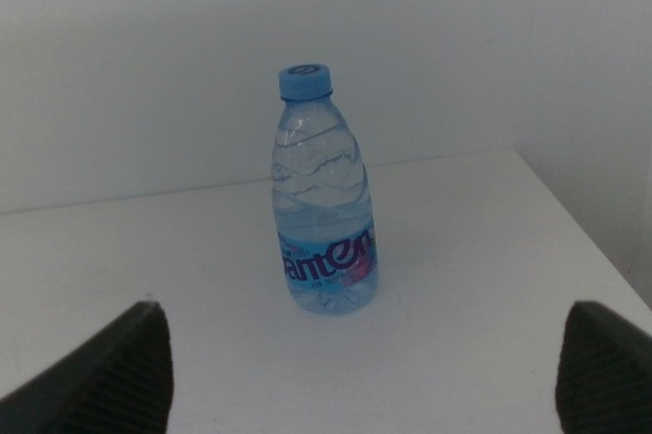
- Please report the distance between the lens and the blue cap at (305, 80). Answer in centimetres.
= 37.6
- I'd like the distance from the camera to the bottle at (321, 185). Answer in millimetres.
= 394
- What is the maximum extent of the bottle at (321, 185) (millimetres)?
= 166
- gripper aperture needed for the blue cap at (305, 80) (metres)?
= 0.030
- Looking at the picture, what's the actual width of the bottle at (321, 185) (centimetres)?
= 6.1
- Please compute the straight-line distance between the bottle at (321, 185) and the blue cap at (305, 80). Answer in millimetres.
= 65
